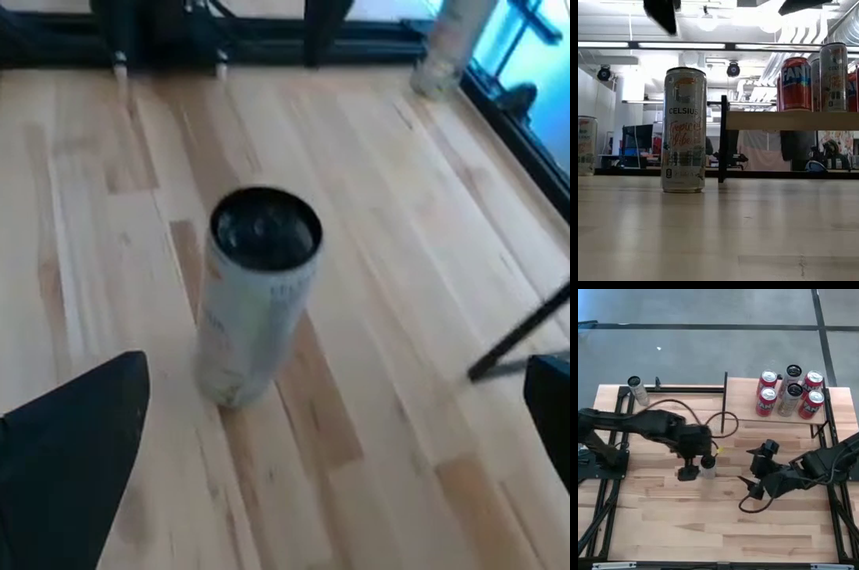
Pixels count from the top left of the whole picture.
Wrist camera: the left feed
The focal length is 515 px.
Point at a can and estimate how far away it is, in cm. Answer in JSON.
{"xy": [249, 301], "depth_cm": 24.8}
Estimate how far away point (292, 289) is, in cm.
24.8
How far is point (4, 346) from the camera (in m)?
0.344
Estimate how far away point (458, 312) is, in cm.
44.5
